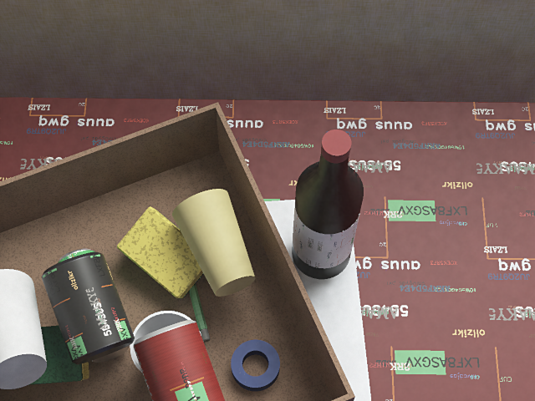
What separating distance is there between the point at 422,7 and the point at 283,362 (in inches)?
21.30

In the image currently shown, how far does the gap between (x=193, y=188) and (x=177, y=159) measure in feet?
0.14

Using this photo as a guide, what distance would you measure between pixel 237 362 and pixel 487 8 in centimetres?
61.4

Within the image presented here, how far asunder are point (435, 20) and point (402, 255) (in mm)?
367

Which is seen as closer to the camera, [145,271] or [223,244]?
[223,244]

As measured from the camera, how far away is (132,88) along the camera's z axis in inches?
62.91

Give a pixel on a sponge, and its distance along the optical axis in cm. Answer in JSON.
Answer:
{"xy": [161, 252], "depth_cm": 121.1}

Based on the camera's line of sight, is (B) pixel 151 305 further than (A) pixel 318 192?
Yes

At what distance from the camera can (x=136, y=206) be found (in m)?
1.29

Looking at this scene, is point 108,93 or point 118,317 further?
point 108,93

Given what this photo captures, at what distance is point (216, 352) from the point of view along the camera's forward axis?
1211mm

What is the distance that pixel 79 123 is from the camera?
1.35 meters

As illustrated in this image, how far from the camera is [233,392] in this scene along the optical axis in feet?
3.91

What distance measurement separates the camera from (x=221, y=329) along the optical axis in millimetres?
1223

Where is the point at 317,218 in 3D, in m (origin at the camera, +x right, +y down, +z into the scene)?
(0.055, 0.020, 1.085)

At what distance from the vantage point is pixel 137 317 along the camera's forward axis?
122.9 centimetres

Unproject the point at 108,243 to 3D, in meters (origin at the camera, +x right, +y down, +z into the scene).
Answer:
(-0.205, 0.055, 1.270)

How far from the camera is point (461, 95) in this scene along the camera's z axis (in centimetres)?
160.7
